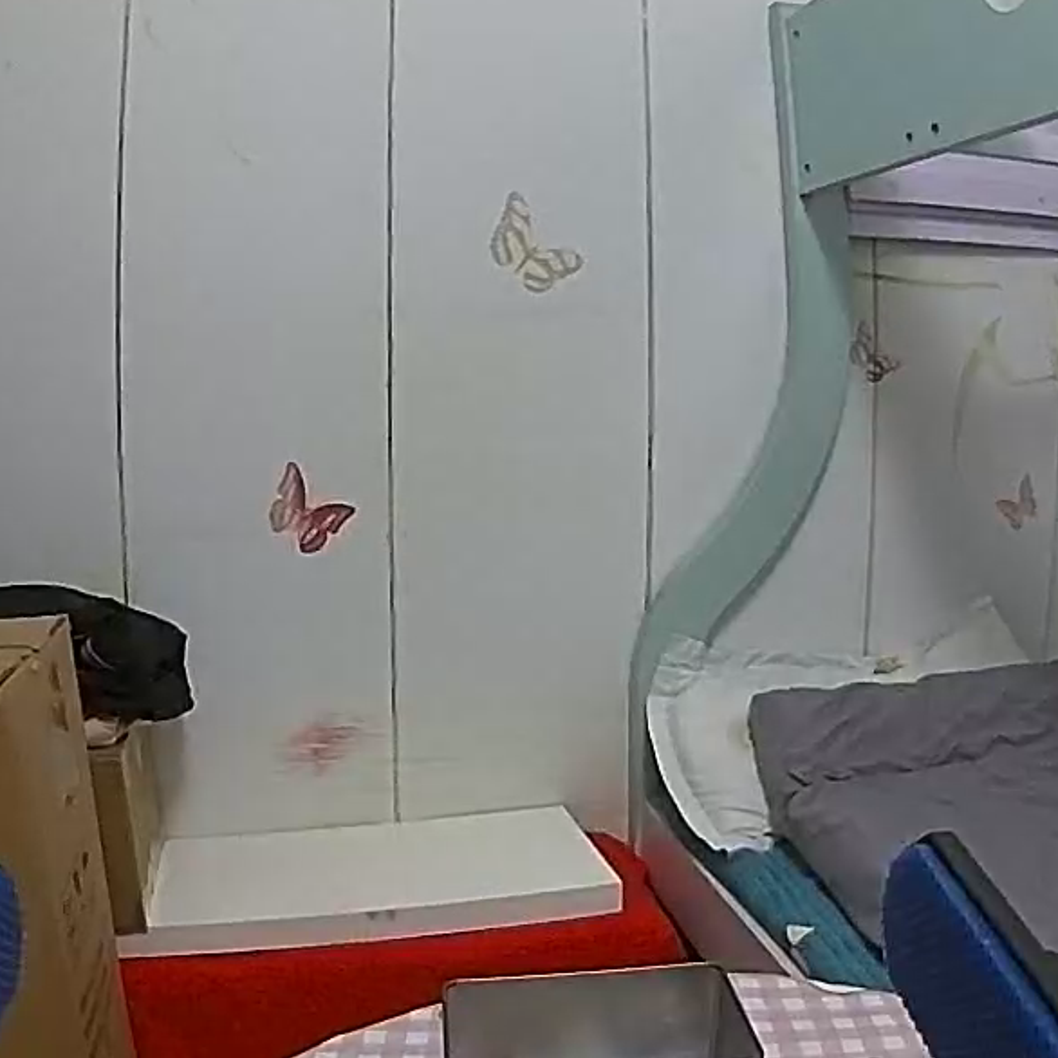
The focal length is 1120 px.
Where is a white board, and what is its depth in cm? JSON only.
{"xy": [520, 49], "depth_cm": 158.2}
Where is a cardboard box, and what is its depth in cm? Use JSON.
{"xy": [130, 750], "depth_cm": 139.8}
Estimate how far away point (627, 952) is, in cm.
141.2
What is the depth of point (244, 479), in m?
1.604
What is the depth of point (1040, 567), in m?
1.822
